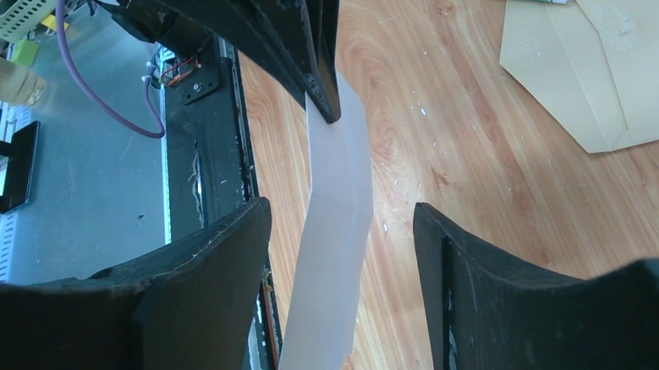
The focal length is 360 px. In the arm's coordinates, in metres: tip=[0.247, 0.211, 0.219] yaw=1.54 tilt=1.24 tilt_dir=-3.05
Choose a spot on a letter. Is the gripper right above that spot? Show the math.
Letter: at (334, 219)
Going straight down, the gripper lands at: (430, 254)
Offset right in the image ≈ -0.013 m
Offset up in the image ≈ 0.002 m
Image right, in the arm's axes = (cos(yaw), sin(yaw)) = (cos(1.54), sin(1.54)) = (0.031, 1.000)
Image up, in the arm's axes = (-sin(yaw), cos(yaw)) = (-1.000, 0.031)
Move = offset right · image right + offset up · image up = -0.013 · (0.031, 1.000) + 0.002 · (-1.000, 0.031) = (-0.002, -0.013) m
Target = tip + move = (0.247, 0.211) + (-0.002, -0.013) = (0.245, 0.198) m
Length of the move = √((-0.002)² + (-0.013)²) = 0.013 m
Lined up (within 0.02 m)? 0.013 < 0.02, so yes
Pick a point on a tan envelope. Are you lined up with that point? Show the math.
Tan envelope: at (609, 58)
Going straight down, the gripper lands at: (430, 254)
Offset right in the image ≈ 0.173 m
Offset up in the image ≈ 0.161 m
Image right, in the arm's axes = (cos(yaw), sin(yaw)) = (cos(1.54), sin(1.54)) = (0.031, 1.000)
Image up, in the arm's axes = (-sin(yaw), cos(yaw)) = (-1.000, 0.031)
Move = offset right · image right + offset up · image up = 0.173 · (0.031, 1.000) + 0.161 · (-1.000, 0.031) = (-0.156, 0.178) m
Target = tip + move = (0.247, 0.211) + (-0.156, 0.178) = (0.091, 0.389) m
Length of the move = √((-0.156)² + 0.178²) = 0.237 m
Lined up (within 0.02 m)? 0.237 ≥ 0.02, so no
